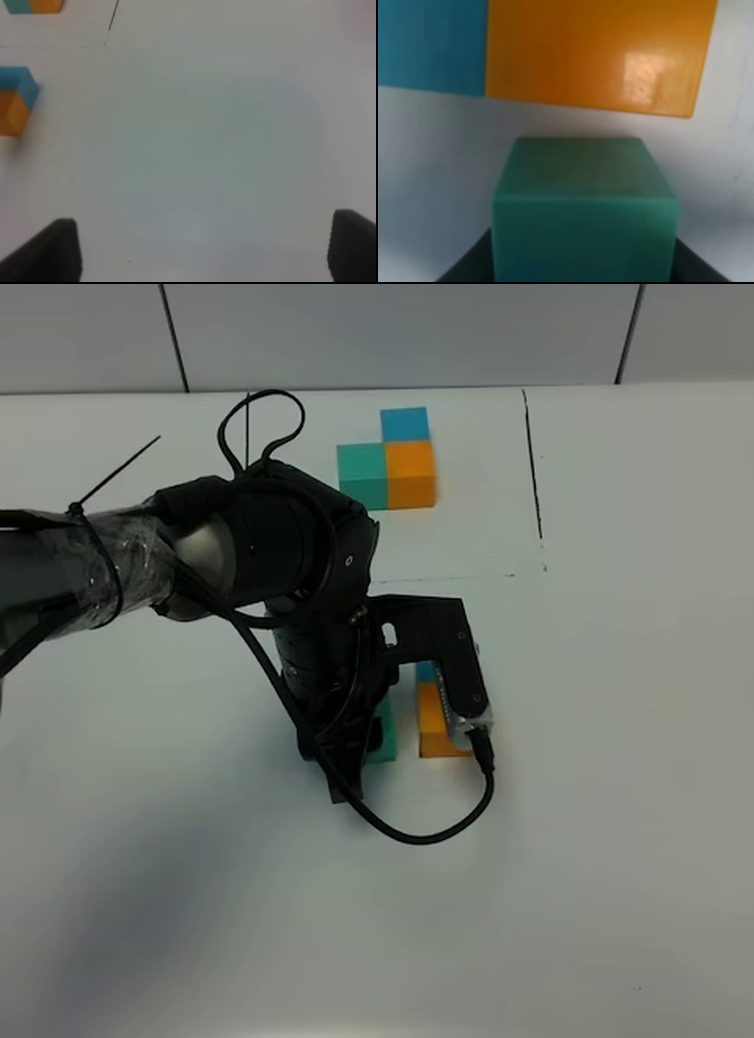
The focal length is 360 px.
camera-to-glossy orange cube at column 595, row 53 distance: 0.070 m.
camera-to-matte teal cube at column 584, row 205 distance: 0.076 m.
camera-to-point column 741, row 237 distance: 0.121 m.
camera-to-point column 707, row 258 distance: 0.125 m.
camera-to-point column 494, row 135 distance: 0.109 m.
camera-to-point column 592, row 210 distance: 0.076 m.
